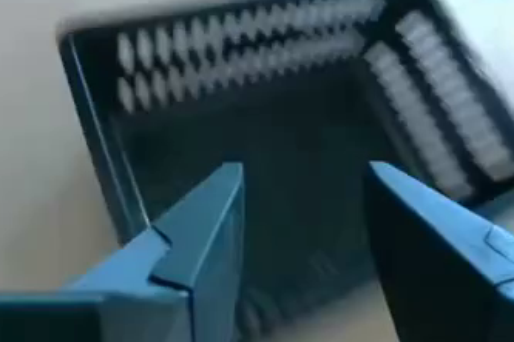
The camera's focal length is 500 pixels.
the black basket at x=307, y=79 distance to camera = 23.2 centimeters
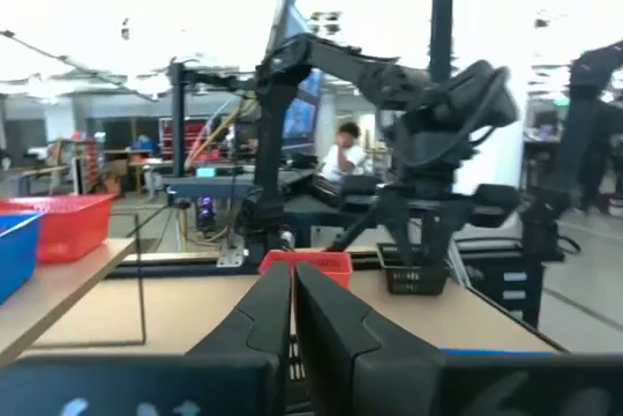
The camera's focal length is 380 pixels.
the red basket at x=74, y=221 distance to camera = 40.2 centimeters
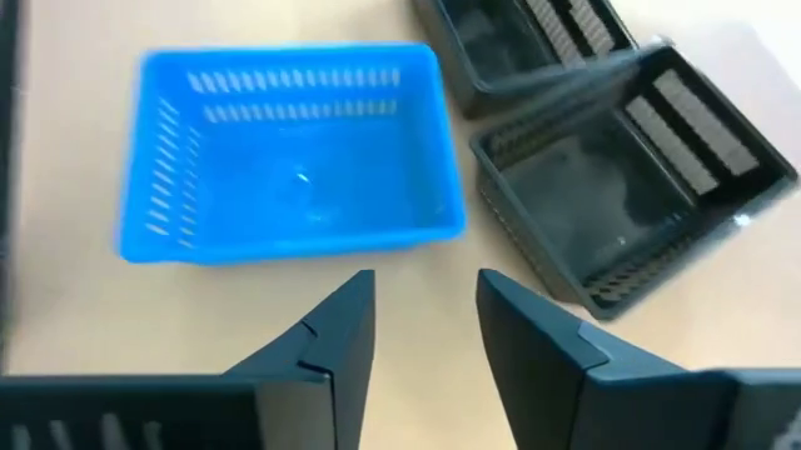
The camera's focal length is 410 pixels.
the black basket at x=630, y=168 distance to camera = 27.1 centimeters
